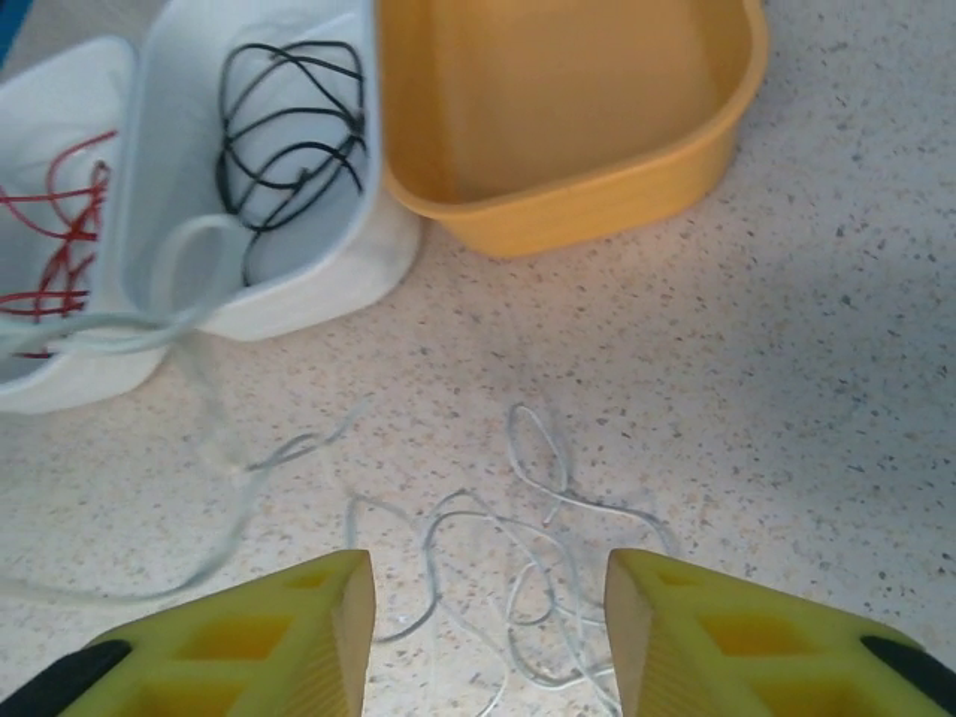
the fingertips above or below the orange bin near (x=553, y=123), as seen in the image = below
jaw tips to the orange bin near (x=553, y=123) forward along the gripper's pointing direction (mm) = 266
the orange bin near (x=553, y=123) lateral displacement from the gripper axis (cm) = right 3.6
